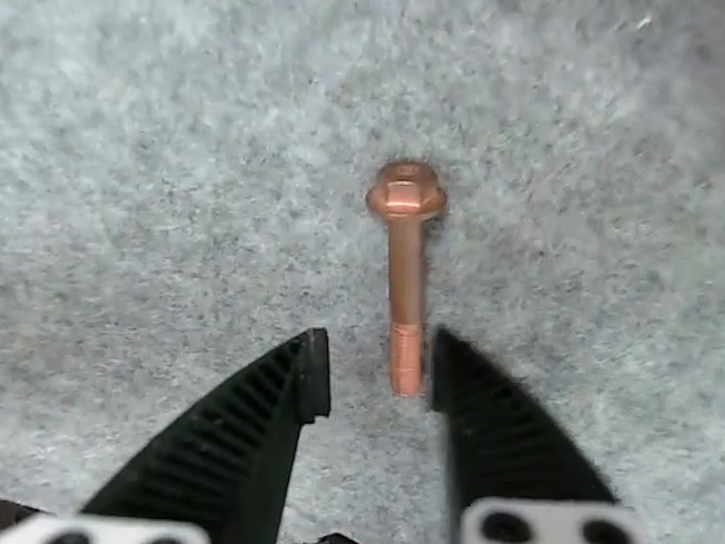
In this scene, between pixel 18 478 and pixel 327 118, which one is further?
pixel 18 478

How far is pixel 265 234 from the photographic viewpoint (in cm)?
16.9

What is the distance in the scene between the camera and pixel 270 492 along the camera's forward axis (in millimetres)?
100

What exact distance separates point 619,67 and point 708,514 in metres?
0.177

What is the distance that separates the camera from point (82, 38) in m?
0.142

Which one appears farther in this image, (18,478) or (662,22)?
(18,478)

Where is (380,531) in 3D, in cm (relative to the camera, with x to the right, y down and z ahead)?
(0.7, 9.8, 22.6)

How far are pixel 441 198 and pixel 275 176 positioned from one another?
0.150 ft

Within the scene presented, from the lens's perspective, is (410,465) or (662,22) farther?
(410,465)

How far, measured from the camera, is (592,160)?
0.523 ft

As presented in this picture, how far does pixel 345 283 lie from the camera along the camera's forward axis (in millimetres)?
177

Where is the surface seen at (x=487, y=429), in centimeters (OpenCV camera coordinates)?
(2.1, 2.6, 9.8)

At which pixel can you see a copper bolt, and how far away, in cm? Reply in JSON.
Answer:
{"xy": [405, 272], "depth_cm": 16.1}

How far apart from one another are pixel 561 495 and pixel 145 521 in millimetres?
57

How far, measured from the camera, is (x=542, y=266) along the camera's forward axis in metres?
0.174

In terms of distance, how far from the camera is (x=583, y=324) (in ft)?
0.606

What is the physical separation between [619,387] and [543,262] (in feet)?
0.183

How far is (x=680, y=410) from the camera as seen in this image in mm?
202
